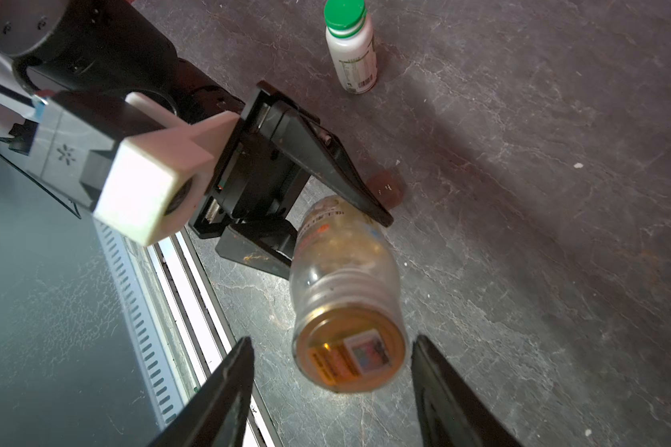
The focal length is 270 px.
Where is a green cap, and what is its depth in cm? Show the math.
Location: (345, 8)
Opposite edges: (324, 12), (364, 4)
Apparent span = √((364 − 324)² + (12 − 4)²) = 41 px
Actual span ≈ 3.9 cm
Depth = focal length × actual span ÷ apparent span = 270 × 3.9 ÷ 41 = 25.7 cm
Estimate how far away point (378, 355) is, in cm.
8.9
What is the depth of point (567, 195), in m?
0.28
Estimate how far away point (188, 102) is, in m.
0.19
